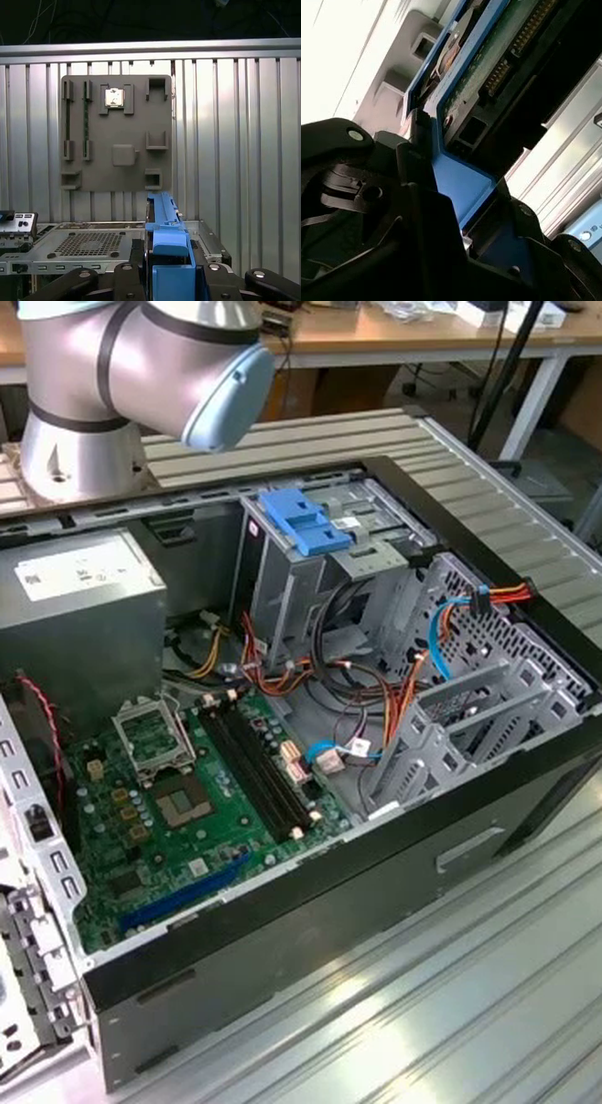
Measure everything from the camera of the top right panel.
From the look of it, the disk at <514, 32> is 13.1 centimetres from the camera.
Relative to the camera, the spot at pixel <534, 281> sits at a depth of 9.1 centimetres.
The distance from the camera to the spot at pixel <370, 88> is 45.1 centimetres.
Of the spot at pixel <404, 7> and the spot at pixel <553, 235>, the one nearer the lens is the spot at pixel <404, 7>.
Of the spot at pixel <320, 18> and the spot at pixel <583, 9>, the one nearer the lens is the spot at pixel <583, 9>.
